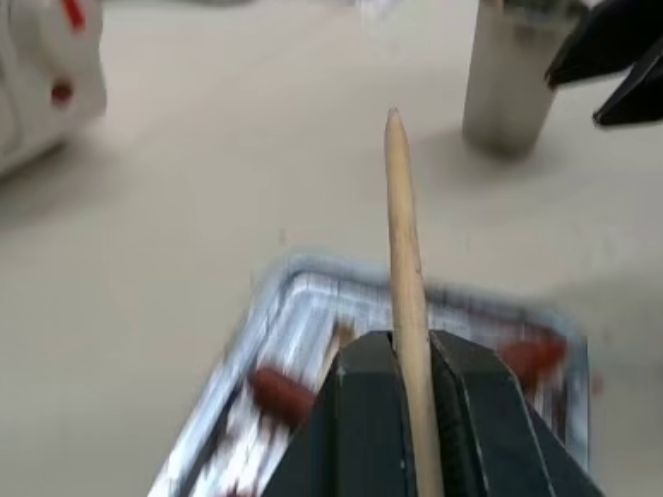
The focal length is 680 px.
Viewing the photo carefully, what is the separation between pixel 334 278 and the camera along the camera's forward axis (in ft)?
0.972

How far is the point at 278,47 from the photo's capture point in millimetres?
477

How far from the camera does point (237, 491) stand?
0.700 ft

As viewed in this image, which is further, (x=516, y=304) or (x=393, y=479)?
(x=516, y=304)

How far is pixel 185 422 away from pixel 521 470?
0.626ft

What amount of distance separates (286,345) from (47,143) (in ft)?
0.547

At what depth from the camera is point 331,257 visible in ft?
1.003

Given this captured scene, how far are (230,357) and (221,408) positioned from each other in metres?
0.024

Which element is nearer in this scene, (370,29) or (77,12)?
(77,12)

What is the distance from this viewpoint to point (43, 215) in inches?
12.85

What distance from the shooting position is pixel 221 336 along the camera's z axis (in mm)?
268

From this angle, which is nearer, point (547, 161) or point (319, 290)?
point (319, 290)

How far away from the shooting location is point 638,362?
26.5cm

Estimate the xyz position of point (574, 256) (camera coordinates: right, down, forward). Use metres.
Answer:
(0.116, 0.004, 0.319)

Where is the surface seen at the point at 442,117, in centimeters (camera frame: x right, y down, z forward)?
(6.8, -7.9, 41.7)

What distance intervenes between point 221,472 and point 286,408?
0.103 ft

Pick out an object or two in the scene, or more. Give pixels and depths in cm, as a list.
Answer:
- cup (514, 77): 37.0 cm
- wooden skewer (406, 290): 9.8 cm

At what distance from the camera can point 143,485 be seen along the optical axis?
21.5 cm
